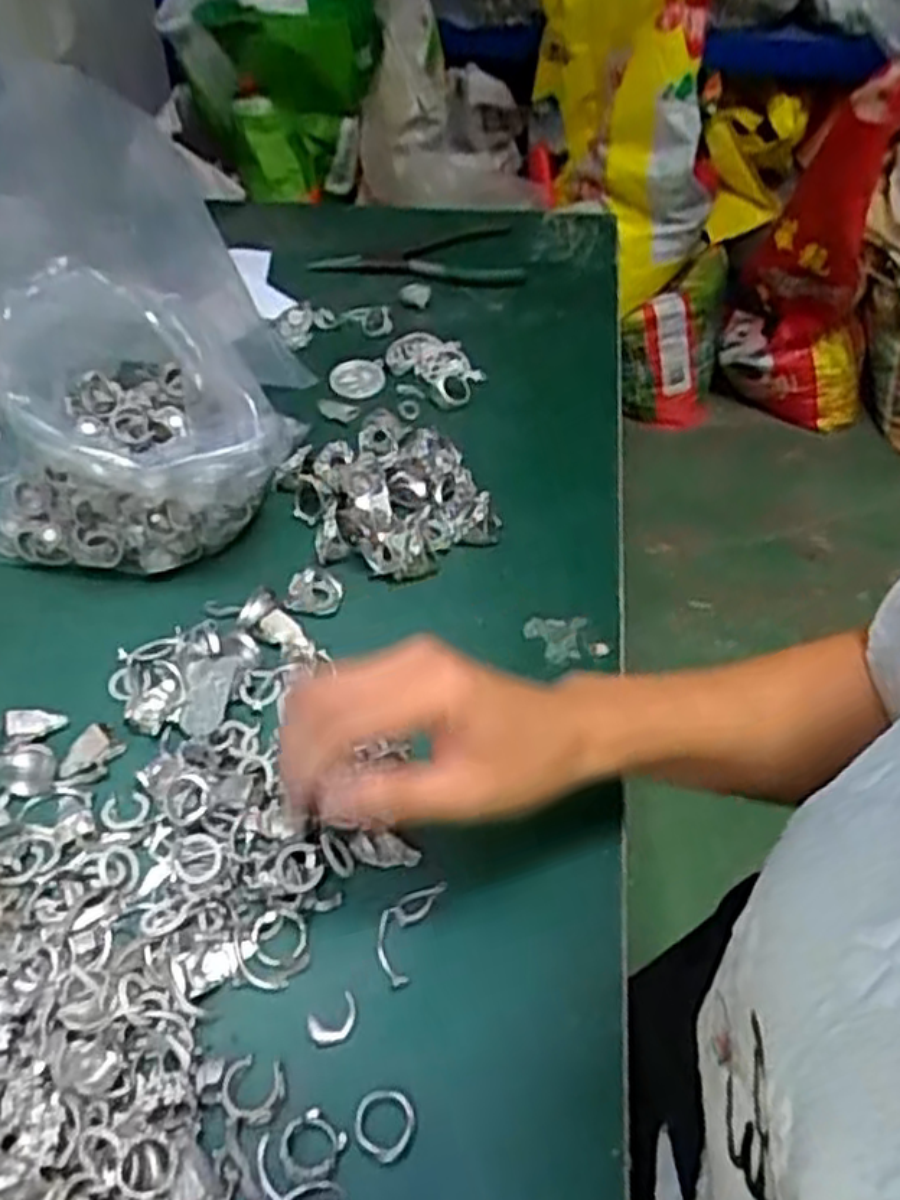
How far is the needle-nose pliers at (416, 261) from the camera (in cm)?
77.1
